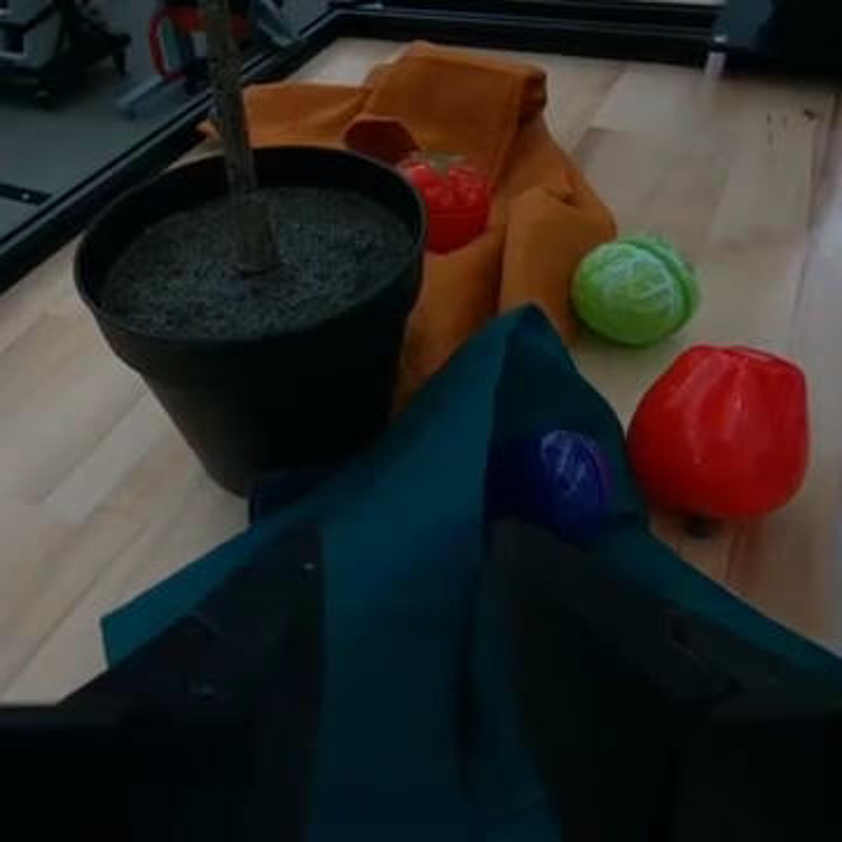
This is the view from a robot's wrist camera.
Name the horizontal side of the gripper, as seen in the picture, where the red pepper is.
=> right
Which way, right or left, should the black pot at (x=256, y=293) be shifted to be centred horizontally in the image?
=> right
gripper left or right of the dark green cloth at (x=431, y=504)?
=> left
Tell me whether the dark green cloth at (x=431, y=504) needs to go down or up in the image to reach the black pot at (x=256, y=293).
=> up
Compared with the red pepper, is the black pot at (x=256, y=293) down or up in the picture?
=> up
